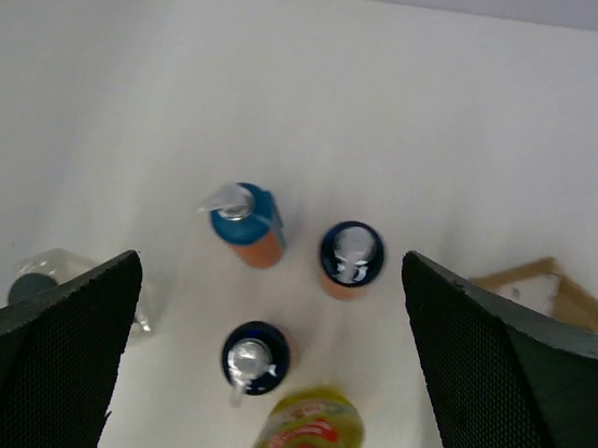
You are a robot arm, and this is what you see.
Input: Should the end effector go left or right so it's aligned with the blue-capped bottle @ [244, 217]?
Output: Left
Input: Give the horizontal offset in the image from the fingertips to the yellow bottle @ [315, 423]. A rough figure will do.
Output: 28 mm to the right
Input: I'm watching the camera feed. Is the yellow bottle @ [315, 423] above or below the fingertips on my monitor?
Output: Below
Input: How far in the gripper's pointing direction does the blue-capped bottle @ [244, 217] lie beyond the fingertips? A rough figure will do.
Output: 130 mm
